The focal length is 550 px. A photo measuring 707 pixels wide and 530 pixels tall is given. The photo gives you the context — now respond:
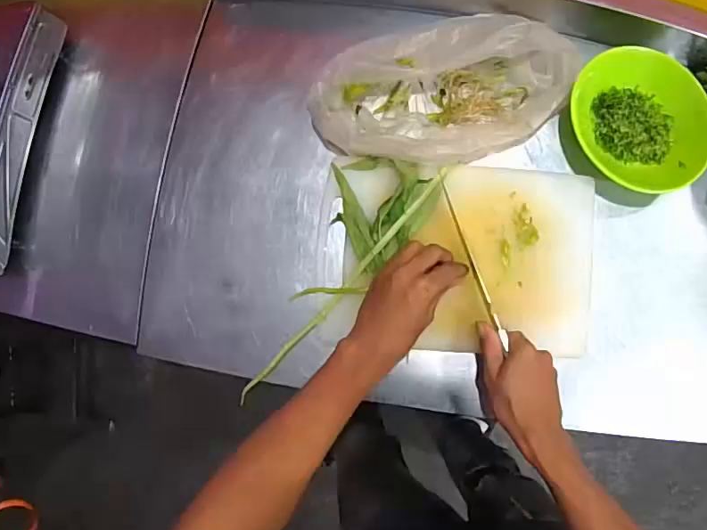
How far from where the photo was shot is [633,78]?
0.566m

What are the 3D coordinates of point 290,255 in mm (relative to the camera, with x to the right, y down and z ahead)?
(-71, -11, 618)

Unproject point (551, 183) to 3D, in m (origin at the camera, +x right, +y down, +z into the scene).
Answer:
(0.219, -0.094, 0.581)

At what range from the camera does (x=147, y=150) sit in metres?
0.665

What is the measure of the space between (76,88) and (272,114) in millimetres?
334

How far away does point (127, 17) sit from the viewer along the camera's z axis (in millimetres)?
694

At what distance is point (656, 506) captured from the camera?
1.321 m

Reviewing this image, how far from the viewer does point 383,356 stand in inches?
19.63

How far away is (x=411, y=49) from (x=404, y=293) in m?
0.268

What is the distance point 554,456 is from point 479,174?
31.5 centimetres

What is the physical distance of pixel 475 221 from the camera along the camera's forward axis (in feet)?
1.928

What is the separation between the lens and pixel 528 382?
48.6 cm

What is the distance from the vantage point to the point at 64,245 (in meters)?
0.681

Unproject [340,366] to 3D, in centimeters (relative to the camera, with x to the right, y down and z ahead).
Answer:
(-1.3, 8.9, 48.0)

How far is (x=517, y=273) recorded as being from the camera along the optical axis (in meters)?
0.576
